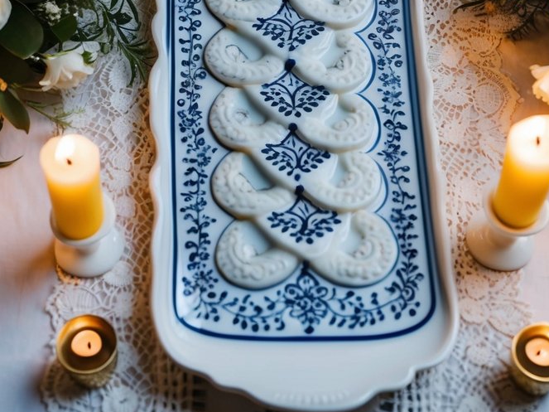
**Question:** Before the grasp: does the white ceramic candle holder at [90, 247] fit within a 0.026m grip aperture?
**Answer:** No

